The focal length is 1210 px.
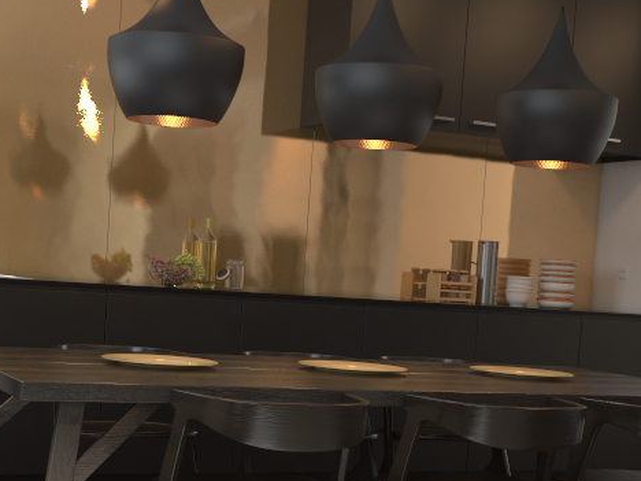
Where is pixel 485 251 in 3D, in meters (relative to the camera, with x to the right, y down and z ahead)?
(0.88, 0.06, 6.64)

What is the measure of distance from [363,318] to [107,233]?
1.30m

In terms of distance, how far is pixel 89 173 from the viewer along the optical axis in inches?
227

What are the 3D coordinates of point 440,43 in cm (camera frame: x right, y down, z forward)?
(58, -96, 612)

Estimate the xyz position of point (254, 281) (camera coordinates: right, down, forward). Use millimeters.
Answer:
(-340, 211, 6175)

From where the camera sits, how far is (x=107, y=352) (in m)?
3.98

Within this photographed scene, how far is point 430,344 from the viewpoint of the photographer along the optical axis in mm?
5834

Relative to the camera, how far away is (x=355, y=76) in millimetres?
3786

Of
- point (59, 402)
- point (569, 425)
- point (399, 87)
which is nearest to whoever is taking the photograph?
point (59, 402)

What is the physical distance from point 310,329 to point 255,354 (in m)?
0.85

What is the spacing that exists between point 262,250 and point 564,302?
67.9 inches

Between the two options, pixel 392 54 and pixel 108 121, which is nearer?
pixel 392 54

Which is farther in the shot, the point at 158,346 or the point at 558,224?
the point at 558,224

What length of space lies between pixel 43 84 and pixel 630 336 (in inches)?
127

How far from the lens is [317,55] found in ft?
20.3

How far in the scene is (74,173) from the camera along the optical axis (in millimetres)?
5740

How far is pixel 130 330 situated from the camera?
16.9 ft

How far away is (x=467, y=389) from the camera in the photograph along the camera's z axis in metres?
3.52

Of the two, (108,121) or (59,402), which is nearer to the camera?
(59,402)

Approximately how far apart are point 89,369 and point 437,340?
281cm

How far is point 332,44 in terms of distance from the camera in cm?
604

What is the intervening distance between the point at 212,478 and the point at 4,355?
0.80 m

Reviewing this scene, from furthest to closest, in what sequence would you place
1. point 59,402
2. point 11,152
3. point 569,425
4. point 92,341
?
point 11,152 → point 92,341 → point 569,425 → point 59,402
